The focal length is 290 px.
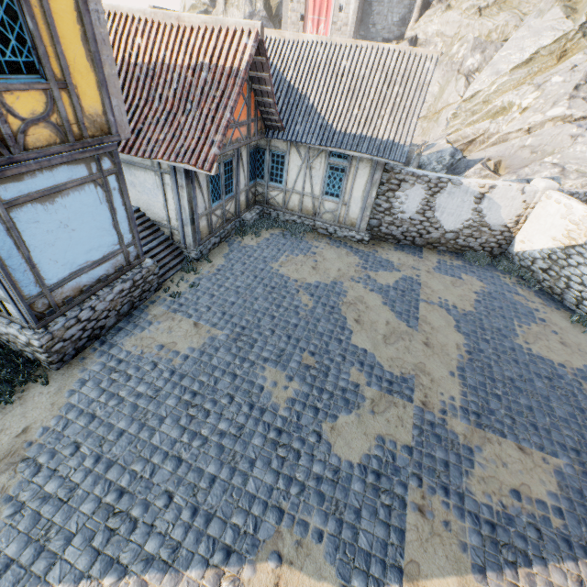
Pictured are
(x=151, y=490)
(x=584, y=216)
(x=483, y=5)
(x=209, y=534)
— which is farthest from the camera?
(x=483, y=5)

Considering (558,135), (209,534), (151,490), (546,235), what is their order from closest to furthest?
(209,534)
(151,490)
(546,235)
(558,135)

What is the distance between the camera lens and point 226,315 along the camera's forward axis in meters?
8.27

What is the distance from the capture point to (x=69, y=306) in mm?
6449

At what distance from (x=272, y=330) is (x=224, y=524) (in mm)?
4311

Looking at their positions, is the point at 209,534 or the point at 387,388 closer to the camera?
the point at 209,534

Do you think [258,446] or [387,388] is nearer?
[258,446]

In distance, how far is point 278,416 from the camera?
6.16 metres

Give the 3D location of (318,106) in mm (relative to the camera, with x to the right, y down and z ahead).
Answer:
(922, -6826, 10734)

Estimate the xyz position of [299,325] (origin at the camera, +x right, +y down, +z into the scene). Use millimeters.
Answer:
(169, 895, 8305)

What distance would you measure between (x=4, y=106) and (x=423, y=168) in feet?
69.6

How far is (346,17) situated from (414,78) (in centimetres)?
3385

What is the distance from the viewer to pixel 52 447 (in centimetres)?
527

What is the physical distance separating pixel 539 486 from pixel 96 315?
32.8 ft

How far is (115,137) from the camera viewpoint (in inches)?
248

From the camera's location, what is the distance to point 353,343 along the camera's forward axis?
799cm

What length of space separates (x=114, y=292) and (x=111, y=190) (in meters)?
2.39

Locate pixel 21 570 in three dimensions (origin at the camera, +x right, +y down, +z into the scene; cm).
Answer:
(-376, 384, 406)

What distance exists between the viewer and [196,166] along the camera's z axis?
24.7 feet

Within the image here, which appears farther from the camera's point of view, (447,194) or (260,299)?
(447,194)

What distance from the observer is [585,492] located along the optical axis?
5.65 metres

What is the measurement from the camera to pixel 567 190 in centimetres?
1119

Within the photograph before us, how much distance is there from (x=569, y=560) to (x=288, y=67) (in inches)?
591
